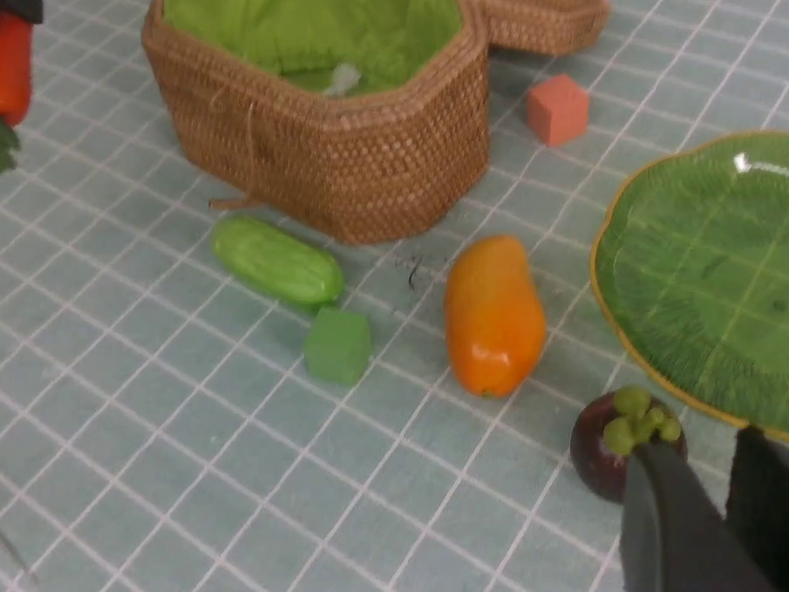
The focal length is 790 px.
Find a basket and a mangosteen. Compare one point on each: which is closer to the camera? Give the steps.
Basket: pixel (363, 163), depth ≈ 54.3 cm
Mangosteen: pixel (627, 418), depth ≈ 43.4 cm
Compare the depths: 43.4 < 54.3
Answer: mangosteen
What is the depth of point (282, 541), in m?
0.479
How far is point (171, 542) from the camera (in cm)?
48.7
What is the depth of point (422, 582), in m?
0.454
